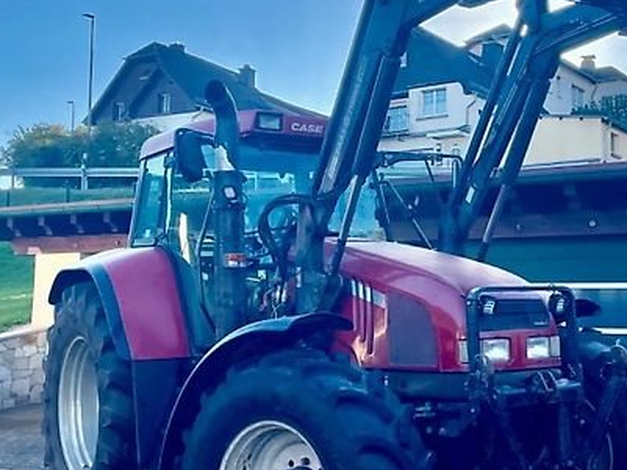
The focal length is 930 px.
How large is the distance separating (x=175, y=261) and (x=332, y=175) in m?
1.68

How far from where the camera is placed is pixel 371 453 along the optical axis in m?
3.80

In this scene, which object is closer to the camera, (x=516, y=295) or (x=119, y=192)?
(x=516, y=295)

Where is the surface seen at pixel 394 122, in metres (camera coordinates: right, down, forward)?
(2.74, -3.79, 31.19)

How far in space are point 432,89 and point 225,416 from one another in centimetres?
2726

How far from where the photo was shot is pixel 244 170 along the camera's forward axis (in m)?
5.81

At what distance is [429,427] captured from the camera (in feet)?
14.6

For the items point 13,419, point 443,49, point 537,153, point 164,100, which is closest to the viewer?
point 443,49

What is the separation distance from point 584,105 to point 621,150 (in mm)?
11851

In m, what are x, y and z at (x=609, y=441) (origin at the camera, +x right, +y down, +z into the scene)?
(1.63, 1.14, 5.00)

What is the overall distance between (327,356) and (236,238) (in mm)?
1319

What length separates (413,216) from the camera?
584 cm

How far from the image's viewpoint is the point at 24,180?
3694 cm

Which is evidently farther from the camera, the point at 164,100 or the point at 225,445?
the point at 164,100

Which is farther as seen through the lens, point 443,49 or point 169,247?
point 443,49

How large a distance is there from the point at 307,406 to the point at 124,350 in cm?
210

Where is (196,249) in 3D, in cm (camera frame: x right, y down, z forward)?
(-72, 9, 587)

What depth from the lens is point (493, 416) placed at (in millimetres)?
4226

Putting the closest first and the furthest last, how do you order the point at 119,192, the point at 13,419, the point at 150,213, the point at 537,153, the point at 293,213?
1. the point at 293,213
2. the point at 150,213
3. the point at 13,419
4. the point at 537,153
5. the point at 119,192

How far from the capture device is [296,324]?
174 inches

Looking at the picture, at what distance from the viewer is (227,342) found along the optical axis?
180 inches

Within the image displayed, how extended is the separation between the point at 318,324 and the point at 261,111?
169 centimetres

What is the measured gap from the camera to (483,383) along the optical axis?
13.8 ft
